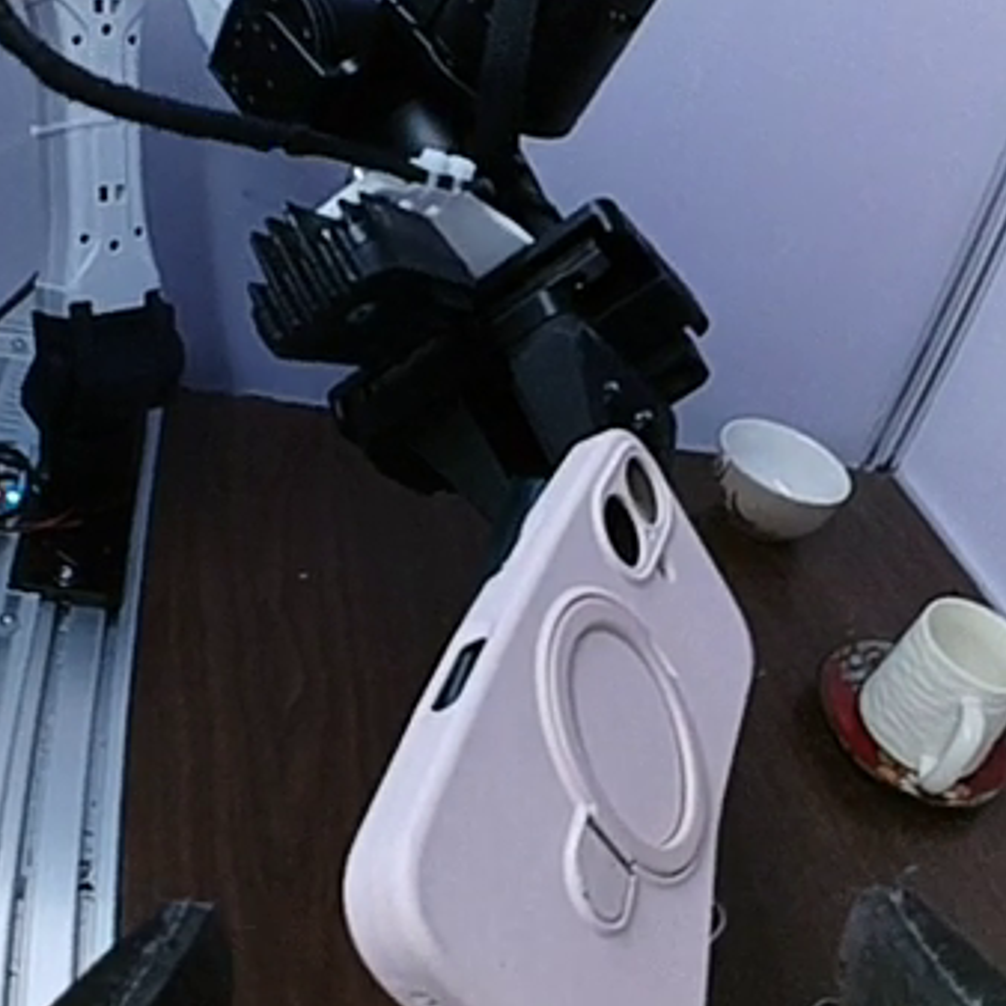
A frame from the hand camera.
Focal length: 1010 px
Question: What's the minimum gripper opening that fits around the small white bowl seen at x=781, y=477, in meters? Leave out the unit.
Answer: 0.115

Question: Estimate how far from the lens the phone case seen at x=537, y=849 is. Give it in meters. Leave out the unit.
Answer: 0.139

